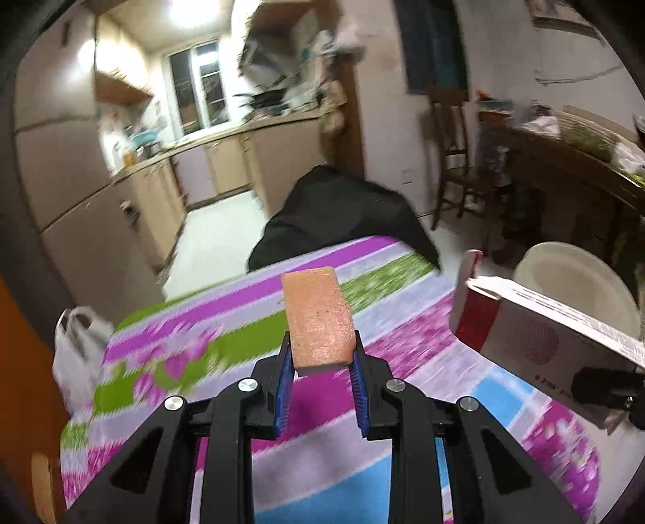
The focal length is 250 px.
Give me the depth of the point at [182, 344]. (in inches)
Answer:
12.0 in.
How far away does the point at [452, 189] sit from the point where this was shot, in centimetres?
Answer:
158.9 cm.
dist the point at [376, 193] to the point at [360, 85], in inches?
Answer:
24.9 in.
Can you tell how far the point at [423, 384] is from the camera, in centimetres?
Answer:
21.9 cm.
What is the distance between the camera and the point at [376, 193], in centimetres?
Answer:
128.2 cm.
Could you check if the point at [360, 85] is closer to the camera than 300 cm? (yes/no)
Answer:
Yes.
